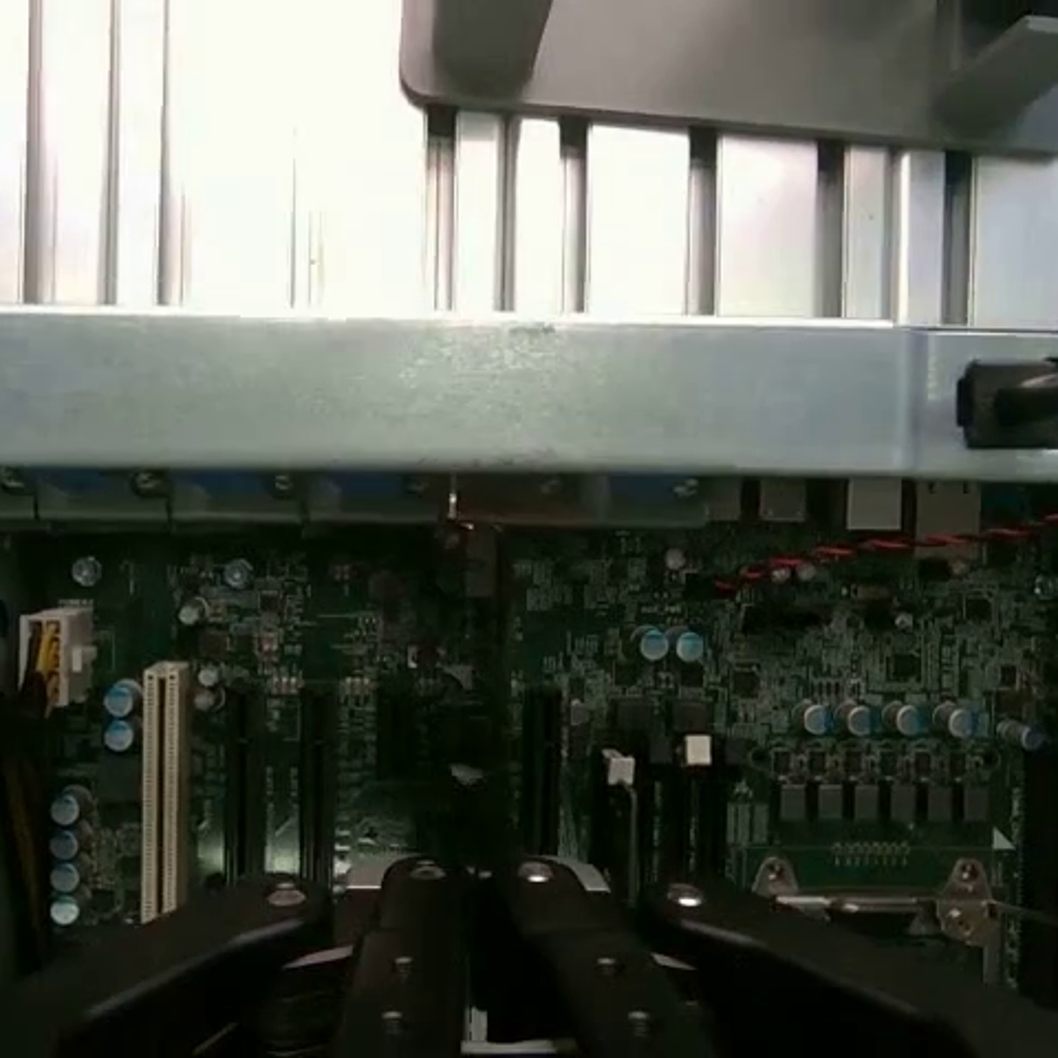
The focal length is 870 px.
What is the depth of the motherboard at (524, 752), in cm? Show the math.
Real size ≈ 27.4 cm
Edges: (53, 756), (1040, 749)
Size in the image = √((1040 − 53)² + (756 − 749)²) = 987 px
Distance = focal length × real size / size in the image = 870 × 27.4 / 987 = 24.2 cm
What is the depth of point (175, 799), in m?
0.23
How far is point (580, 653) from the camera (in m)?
0.24
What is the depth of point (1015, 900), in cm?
24.5
